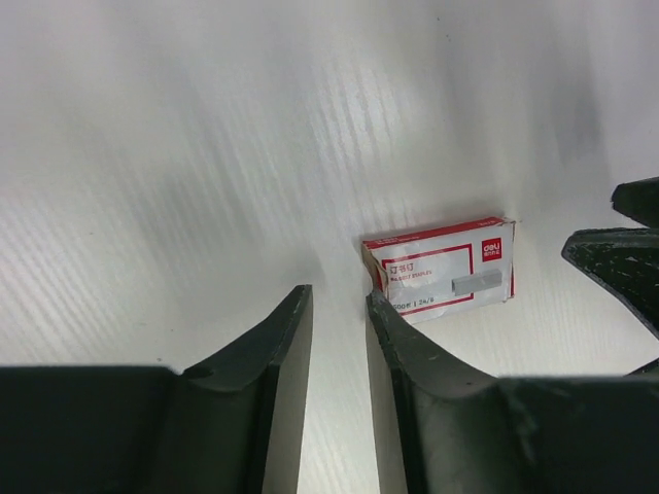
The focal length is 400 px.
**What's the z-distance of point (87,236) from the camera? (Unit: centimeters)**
14.4

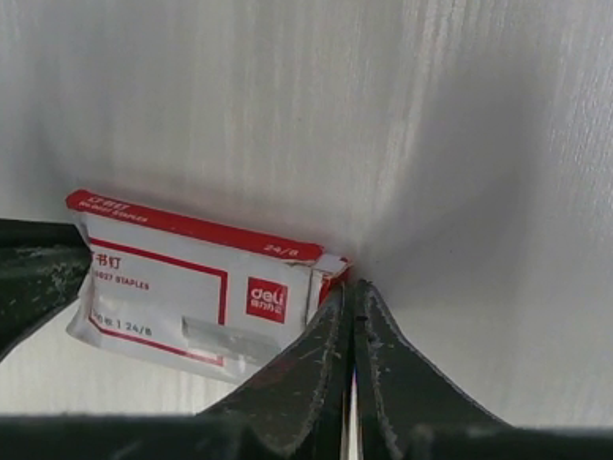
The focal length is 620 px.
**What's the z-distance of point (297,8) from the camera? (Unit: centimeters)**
12.8

